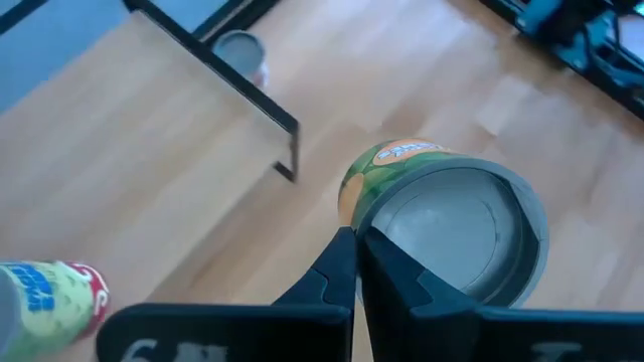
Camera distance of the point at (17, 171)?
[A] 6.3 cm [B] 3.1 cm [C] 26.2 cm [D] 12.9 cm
[C]
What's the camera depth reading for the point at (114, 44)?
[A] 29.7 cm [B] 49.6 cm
[A]
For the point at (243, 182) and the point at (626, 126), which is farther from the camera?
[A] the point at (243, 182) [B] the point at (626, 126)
[B]
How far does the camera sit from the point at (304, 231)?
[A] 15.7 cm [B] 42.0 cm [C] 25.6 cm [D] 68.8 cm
[B]
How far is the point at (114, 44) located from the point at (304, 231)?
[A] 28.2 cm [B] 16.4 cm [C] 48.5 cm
[A]
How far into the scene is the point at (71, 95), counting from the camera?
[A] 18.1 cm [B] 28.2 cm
[B]
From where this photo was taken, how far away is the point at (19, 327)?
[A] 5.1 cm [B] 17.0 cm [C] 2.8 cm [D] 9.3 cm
[B]
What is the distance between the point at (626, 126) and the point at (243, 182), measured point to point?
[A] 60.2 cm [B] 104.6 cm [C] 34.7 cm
[A]
